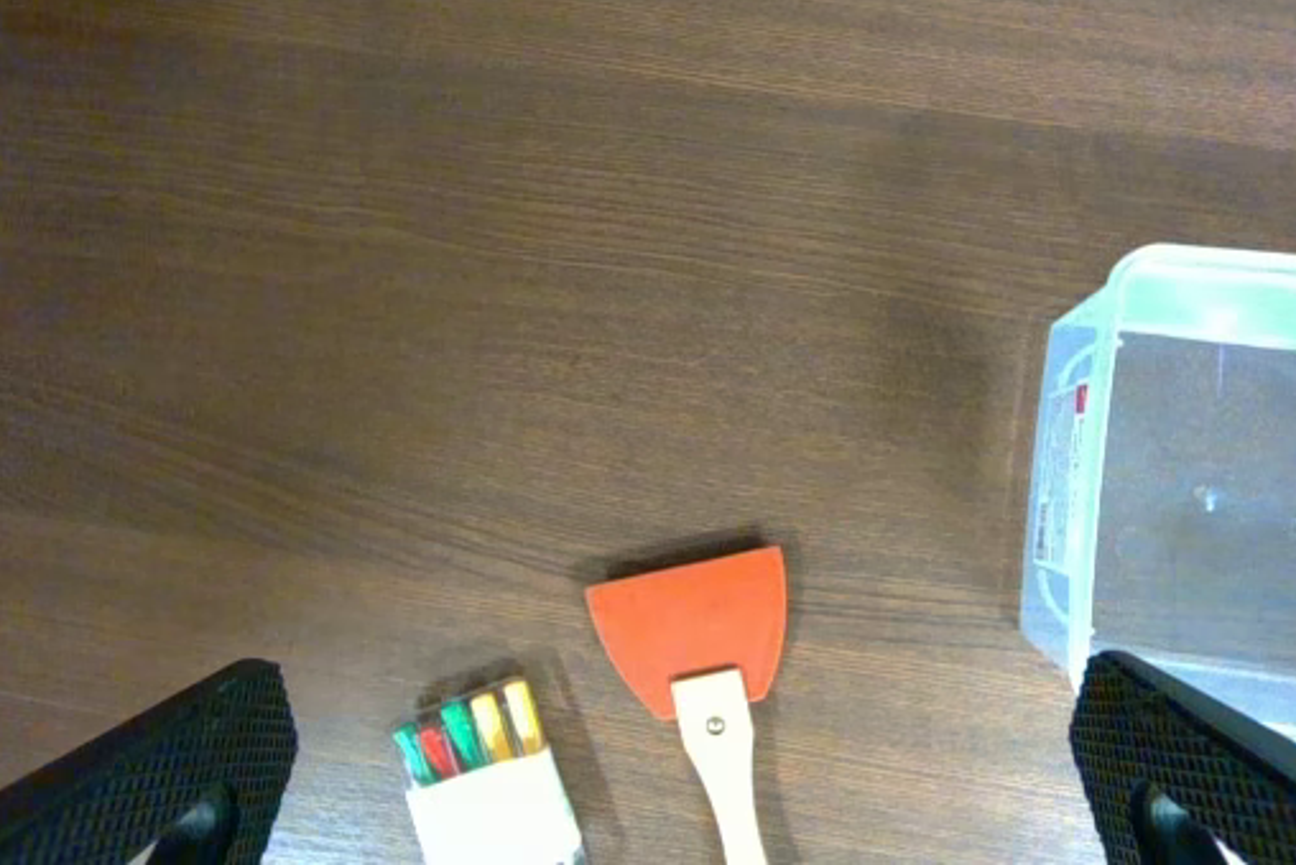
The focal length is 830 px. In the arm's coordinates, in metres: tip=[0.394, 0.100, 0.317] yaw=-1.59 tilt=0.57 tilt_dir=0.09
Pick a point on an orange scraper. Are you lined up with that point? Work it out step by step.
Orange scraper: pixel (695, 618)
Going straight down, the gripper lands at: (730, 545)
Error right in the picture ~ -0.016 m
Error up in the picture ~ -0.035 m
Picture right, in the arm's axes = (cos(yaw), sin(yaw)) = (cos(-1.59), sin(-1.59)) = (-0.019, -1.000)
Picture up, in the arm's axes = (-sin(yaw), cos(yaw)) = (1.000, -0.019)
Move = error right * picture right + error up * picture up = -0.016 * (-0.019, -1.000) + (-0.035) * (1.000, -0.019) = (-0.035, 0.017) m
Target = tip + move = (0.394, 0.100) + (-0.035, 0.017) = (0.359, 0.117) m
Distance to move = sqrt((-0.035)**2 + 0.017**2) = 0.039 m
Lined up (within 0.02 m)? 0.039 >= 0.02, so no
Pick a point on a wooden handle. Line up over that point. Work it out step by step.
Wooden handle: pixel (713, 700)
Going straight down, the gripper lands at: (730, 545)
Error right in the picture ~ -0.008 m
Error up in the picture ~ -0.073 m
Picture right, in the arm's axes = (cos(yaw), sin(yaw)) = (cos(-1.59), sin(-1.59)) = (-0.019, -1.000)
Picture up, in the arm's axes = (-sin(yaw), cos(yaw)) = (1.000, -0.019)
Move = error right * picture right + error up * picture up = -0.008 * (-0.019, -1.000) + (-0.073) * (1.000, -0.019) = (-0.073, 0.009) m
Target = tip + move = (0.394, 0.100) + (-0.073, 0.009) = (0.321, 0.109) m
Distance to move = sqrt((-0.073)**2 + 0.009**2) = 0.074 m
Lined up to begin with (within 0.02 m)? 0.074 >= 0.02, so no
